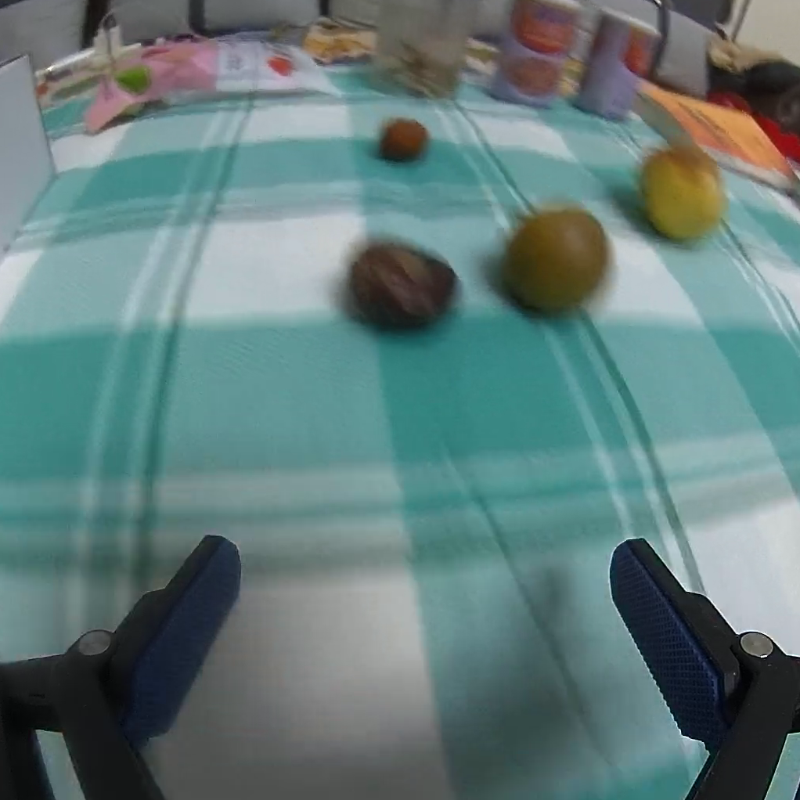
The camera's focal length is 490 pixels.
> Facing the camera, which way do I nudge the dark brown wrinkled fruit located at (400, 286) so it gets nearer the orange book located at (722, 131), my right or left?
left
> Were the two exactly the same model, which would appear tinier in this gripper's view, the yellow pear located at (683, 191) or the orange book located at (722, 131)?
the orange book
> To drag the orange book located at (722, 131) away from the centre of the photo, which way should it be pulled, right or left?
right
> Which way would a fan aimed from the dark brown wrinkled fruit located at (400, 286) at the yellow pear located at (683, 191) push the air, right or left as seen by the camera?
right
